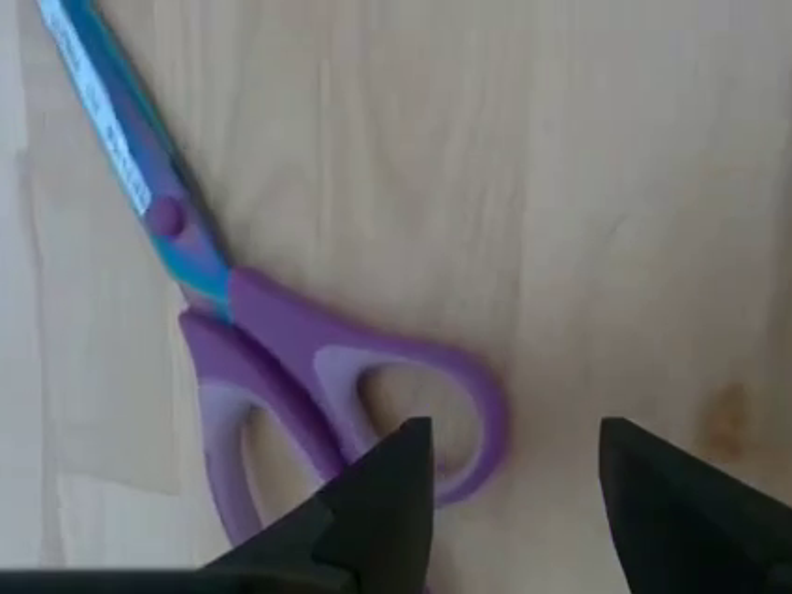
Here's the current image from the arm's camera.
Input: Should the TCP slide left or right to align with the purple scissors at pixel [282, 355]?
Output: Left
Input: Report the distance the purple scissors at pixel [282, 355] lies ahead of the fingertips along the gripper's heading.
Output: Around 0.028 metres
